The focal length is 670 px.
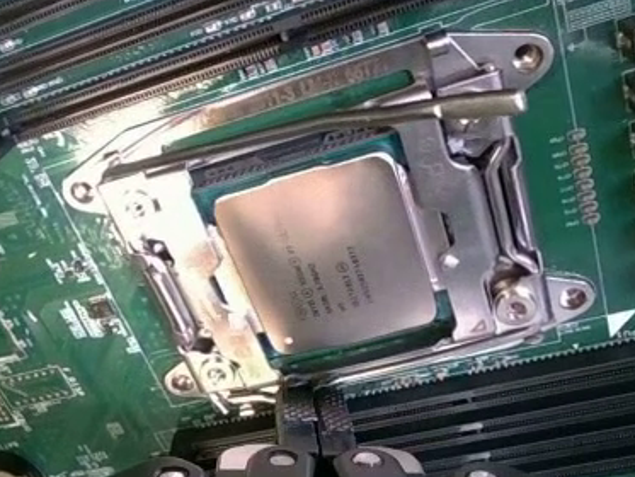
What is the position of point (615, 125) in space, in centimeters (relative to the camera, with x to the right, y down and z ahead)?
(5.7, -2.2, 13.4)

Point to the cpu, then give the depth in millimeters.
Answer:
[336, 251], 140 millimeters

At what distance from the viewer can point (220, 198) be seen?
0.449ft

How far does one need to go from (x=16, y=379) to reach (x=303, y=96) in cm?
11.0

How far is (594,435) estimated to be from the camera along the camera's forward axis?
6.65 inches

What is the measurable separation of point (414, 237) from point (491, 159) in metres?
0.021

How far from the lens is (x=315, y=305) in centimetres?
14.7

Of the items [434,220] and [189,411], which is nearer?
[434,220]

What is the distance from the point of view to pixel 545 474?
17.7cm

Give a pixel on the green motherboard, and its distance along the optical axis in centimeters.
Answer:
(53, 353), 16.8 centimeters

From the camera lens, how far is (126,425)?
180 millimetres

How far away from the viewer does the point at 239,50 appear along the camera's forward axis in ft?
0.410

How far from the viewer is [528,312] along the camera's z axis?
0.148 m

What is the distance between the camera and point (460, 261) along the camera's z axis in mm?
142

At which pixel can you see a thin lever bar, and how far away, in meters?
[394, 113], 0.127 meters

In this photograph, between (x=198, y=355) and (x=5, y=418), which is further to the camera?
(x=5, y=418)

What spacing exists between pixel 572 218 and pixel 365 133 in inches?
1.91

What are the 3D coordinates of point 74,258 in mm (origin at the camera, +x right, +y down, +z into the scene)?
(-57, 5, 153)

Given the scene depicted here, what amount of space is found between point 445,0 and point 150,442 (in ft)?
0.443

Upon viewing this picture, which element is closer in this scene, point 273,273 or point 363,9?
point 363,9
